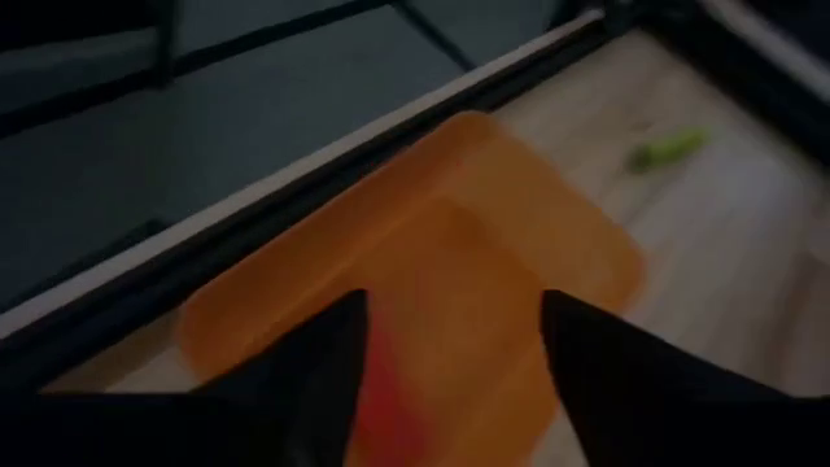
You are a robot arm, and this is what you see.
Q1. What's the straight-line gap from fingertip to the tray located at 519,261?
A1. around 0.163 meters

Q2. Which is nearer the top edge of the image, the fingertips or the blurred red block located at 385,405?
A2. the fingertips

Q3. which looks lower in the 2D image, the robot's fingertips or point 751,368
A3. point 751,368

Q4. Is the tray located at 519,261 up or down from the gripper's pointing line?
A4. down

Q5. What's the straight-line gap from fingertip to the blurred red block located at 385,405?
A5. around 0.123 meters

